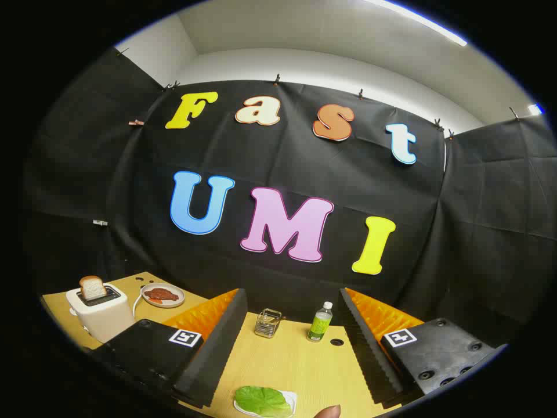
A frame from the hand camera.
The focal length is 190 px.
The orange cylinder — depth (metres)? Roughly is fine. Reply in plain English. No orange cylinder in view, so I can't say.
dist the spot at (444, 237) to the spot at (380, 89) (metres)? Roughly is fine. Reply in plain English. 1.14 m or so.
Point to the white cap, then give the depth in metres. (328, 306), 0.55 m
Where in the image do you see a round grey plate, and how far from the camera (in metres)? (163, 295), 0.63 m
